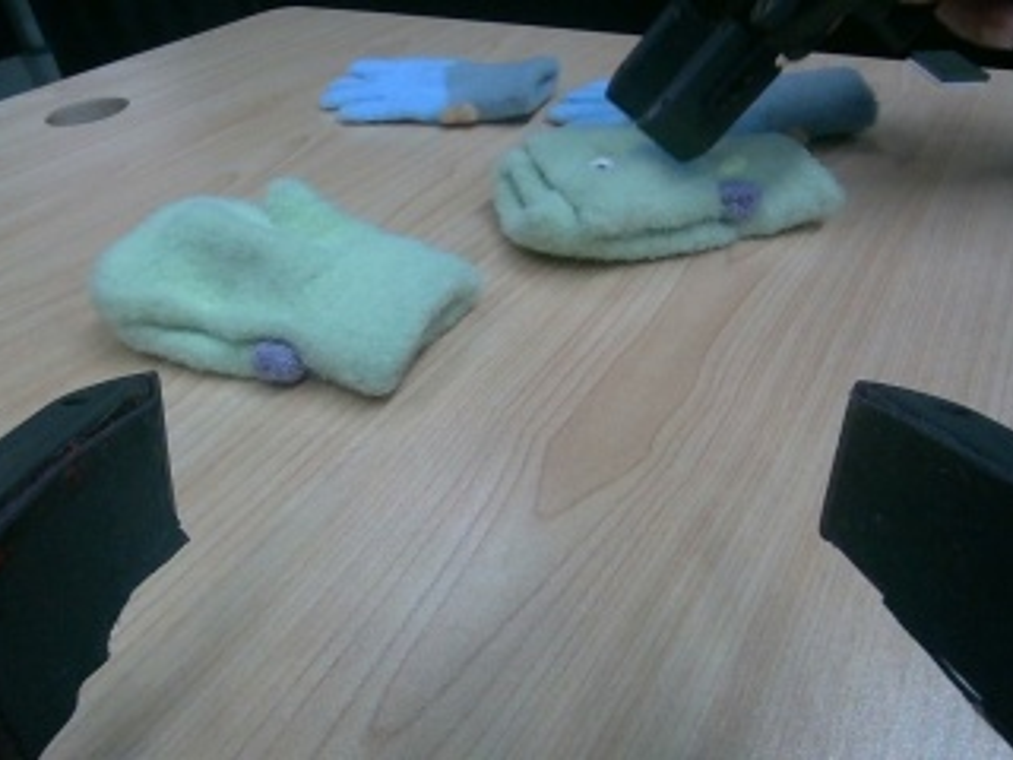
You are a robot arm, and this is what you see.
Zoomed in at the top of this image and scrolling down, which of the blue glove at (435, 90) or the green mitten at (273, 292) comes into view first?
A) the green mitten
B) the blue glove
B)

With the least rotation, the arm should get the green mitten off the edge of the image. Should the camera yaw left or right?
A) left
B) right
B)

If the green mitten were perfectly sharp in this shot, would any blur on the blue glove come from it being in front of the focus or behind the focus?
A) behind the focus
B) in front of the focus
A)

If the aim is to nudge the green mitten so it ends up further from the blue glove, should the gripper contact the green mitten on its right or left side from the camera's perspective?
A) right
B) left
A)

